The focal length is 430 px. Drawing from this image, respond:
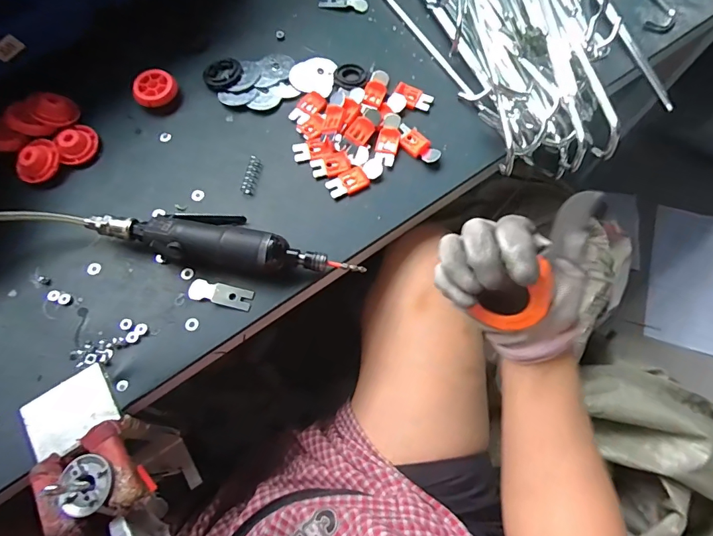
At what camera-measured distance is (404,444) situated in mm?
459

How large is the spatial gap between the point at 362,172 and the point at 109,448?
13.65 inches

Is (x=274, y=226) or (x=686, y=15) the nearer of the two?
(x=274, y=226)

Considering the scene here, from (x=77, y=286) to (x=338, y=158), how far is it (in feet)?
0.980

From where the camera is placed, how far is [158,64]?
0.499 metres

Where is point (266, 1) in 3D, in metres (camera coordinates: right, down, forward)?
(-0.113, -0.334, 0.533)

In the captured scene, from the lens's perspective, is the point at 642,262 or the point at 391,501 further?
the point at 642,262

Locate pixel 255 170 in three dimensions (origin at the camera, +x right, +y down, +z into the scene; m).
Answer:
(-0.110, -0.106, 0.464)

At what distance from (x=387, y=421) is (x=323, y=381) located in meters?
0.499

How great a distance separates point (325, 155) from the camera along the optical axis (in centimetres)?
46.9

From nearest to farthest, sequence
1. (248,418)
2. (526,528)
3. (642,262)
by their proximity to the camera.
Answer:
(526,528)
(248,418)
(642,262)

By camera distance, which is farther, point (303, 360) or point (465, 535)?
point (303, 360)

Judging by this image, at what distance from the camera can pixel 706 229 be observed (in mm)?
1048

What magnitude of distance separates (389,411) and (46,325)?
36.0cm

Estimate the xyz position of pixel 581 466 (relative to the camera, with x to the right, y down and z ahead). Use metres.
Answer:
(0.175, 0.154, 0.330)

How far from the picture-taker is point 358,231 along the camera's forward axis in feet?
1.459

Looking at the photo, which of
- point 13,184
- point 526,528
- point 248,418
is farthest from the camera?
point 248,418

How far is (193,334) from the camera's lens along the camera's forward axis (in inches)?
16.15

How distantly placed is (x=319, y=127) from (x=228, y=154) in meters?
0.105

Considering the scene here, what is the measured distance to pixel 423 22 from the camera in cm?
53.7

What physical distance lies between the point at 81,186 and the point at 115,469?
30.6cm

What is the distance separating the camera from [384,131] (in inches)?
18.76

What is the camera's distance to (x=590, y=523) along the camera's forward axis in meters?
0.321
